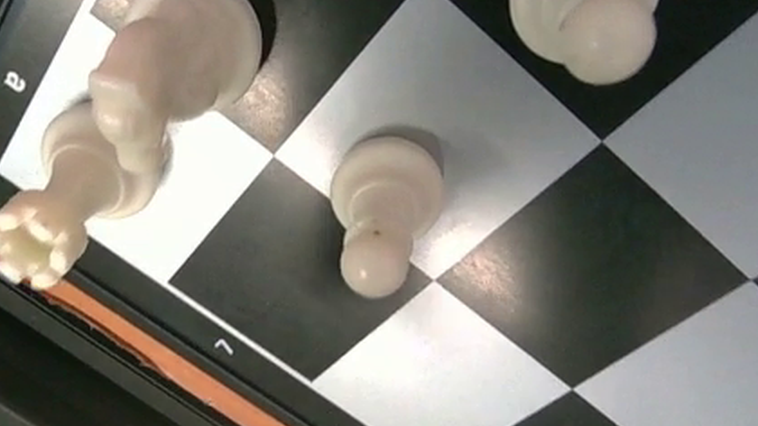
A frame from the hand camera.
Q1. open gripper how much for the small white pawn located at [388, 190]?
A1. 0.6 in

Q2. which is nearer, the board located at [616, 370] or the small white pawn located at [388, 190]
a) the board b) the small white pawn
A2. b

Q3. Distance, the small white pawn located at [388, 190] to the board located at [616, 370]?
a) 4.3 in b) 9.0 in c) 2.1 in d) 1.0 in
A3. c

